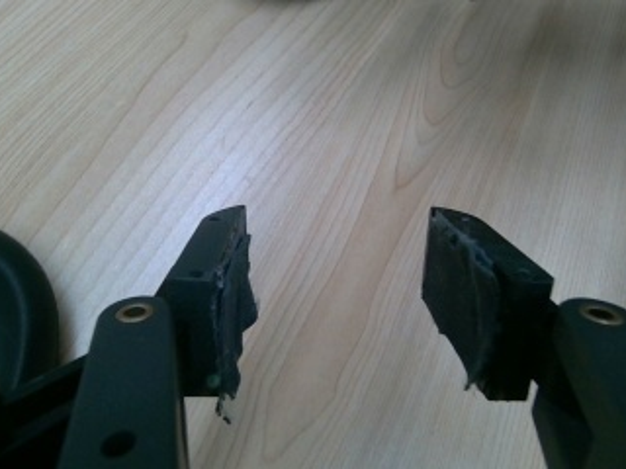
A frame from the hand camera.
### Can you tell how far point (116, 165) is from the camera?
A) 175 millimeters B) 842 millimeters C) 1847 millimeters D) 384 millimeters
A)

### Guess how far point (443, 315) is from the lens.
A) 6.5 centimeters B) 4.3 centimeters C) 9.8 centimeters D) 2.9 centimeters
C)

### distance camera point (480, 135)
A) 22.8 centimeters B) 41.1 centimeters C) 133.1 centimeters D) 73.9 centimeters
A)

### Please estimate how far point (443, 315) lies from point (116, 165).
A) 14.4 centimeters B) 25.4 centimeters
A)

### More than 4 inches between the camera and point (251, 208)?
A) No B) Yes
B)

